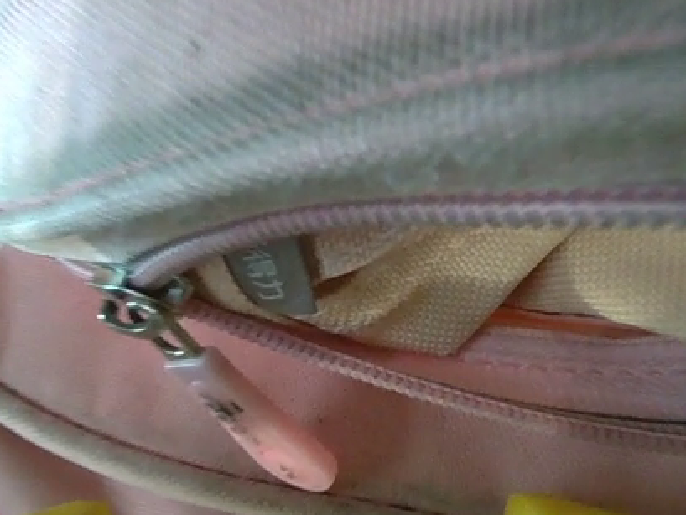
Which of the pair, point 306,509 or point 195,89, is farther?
point 306,509

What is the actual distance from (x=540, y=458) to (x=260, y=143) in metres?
0.062

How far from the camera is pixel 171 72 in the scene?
6.8 cm

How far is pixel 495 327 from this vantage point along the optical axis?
0.097m

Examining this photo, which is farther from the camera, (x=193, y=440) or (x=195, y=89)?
(x=193, y=440)

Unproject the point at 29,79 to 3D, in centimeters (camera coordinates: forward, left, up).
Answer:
(8.1, 3.9, 2.2)

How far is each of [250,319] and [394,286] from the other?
0.068ft

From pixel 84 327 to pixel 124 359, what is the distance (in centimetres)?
1.0

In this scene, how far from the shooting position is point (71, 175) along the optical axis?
7.8 cm

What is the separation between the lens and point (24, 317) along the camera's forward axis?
0.118 meters

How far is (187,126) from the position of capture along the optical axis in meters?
0.068

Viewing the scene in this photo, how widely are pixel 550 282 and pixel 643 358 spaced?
0.63 inches

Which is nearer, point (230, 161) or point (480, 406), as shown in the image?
point (230, 161)

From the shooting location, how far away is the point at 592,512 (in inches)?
3.26

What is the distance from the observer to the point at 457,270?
0.091 meters

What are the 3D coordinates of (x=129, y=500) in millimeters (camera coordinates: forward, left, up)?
(114, 38, -43)

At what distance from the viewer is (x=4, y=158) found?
0.086 metres

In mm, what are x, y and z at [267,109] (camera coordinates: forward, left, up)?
(64, 7, 14)

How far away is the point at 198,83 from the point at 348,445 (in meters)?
0.062

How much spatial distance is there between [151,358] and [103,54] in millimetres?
58

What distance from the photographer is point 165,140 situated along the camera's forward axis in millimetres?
70
